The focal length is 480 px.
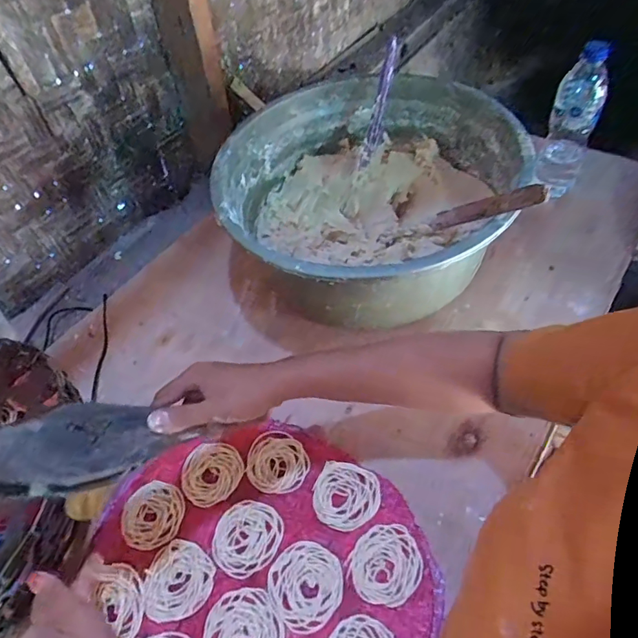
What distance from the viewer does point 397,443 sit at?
0.58 m

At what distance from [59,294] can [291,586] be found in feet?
2.30

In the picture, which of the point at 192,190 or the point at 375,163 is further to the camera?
the point at 192,190

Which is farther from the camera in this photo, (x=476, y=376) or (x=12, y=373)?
(x=12, y=373)

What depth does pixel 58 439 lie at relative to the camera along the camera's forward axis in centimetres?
36.8

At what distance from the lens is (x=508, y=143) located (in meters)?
0.62

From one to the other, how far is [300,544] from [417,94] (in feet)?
2.08

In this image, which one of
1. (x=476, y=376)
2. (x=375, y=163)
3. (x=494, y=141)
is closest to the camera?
(x=476, y=376)

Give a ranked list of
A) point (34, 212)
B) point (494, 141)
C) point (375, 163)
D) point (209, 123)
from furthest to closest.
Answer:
point (209, 123) → point (34, 212) → point (375, 163) → point (494, 141)

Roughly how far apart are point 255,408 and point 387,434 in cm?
21.3

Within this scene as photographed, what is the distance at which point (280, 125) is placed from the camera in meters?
0.76

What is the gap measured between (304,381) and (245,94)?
0.77 metres

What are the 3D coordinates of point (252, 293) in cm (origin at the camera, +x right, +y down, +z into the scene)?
(-10.2, -4.0, 74.1)

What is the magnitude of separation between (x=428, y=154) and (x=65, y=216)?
640mm

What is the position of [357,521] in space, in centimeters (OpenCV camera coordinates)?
(4.1, 21.7, 51.8)

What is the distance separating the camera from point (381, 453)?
578mm

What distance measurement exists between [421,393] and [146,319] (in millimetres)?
440

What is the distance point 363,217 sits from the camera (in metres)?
0.74

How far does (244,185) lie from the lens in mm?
718

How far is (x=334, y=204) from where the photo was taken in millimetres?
748

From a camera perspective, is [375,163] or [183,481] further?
[375,163]

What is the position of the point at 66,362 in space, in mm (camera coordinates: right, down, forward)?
(-368, 63, 708)

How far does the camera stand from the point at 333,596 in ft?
1.55
